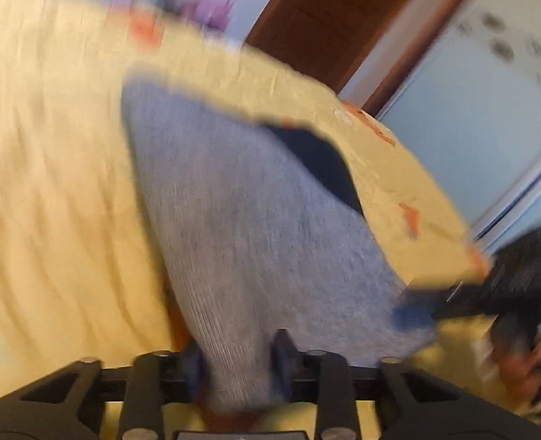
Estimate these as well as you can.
Estimate the true distance between the point at <70, 244> and the point at <136, 210>. Use inches. Number only.
=> 2.0
Locate a brown wooden door with one point.
=> <340, 9>
Locate a yellow bedsheet and estimate the distance from the camera (inches).
=> <9, 208>, 5.7 inches
Where in the image do you see a grey sock, and how far from the camera (in inches)?
=> <245, 244>, 7.4 inches
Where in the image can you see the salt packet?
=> not found
Depth reading at the point at <402, 2> in inches? Number only.
=> 82.3
